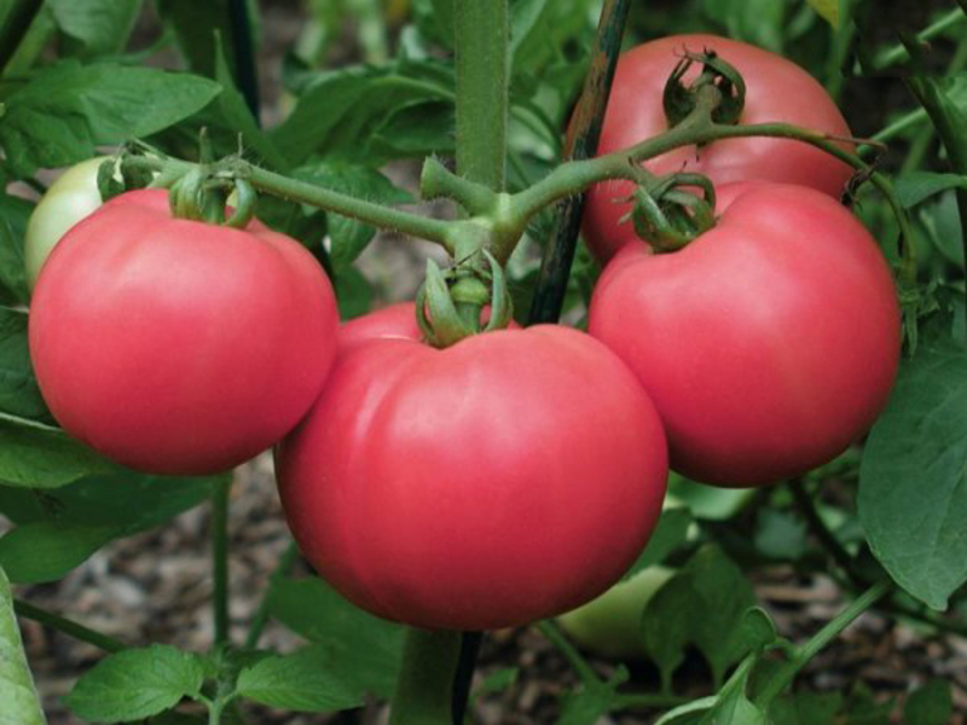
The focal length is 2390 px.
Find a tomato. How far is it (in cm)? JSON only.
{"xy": [472, 474], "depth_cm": 54.7}
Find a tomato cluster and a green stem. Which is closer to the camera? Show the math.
Tomato cluster: at (502, 404), depth ≈ 54.7 cm
Green stem: at (220, 558), depth ≈ 80.3 cm
Depths: 54.7 < 80.3
Closer: tomato cluster
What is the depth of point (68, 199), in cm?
64.3
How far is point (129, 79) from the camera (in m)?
0.669
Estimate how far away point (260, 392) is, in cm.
55.7
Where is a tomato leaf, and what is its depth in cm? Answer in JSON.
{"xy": [363, 109], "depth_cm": 74.6}
